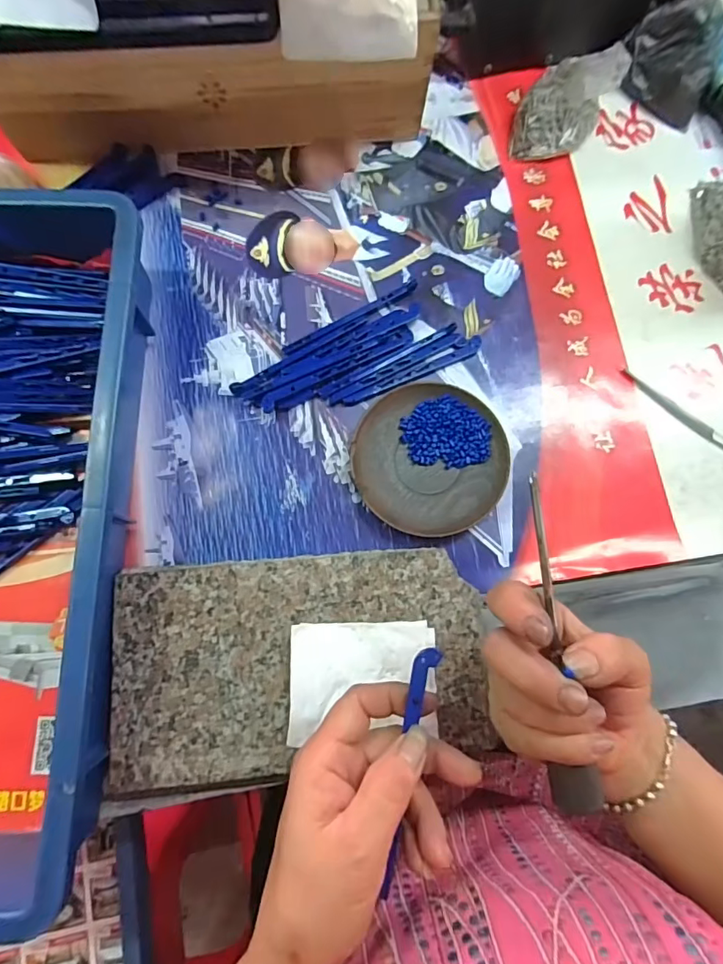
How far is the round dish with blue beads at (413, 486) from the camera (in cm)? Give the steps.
Opposite edges: (351, 460), (511, 460)
Real size ≈ 12.1 cm
Size in pixels = 511 - 351 = 160 px
Focal length ≈ 480 px
Distance from the camera = focal length × real size / size in pixels = 480 × 12.1 / 160 = 36.3 cm
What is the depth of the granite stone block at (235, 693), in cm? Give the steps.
Opposite edges: (111, 691), (480, 651)
Real size ≈ 25.1 cm
Size in pixels = √((480 - 111)² + (691 - 651)²) = 371 px
Distance from the camera = focal length × real size / size in pixels = 480 × 25.1 / 371 = 32.5 cm
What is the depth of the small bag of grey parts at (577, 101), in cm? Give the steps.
Opposite edges: (620, 41), (549, 160)
Real size ≈ 11.7 cm
Size in pixels = √((620 - 549)² + (160 - 41)²) = 139 px
Distance from the camera = focal length × real size / size in pixels = 480 × 11.7 / 139 = 40.4 cm
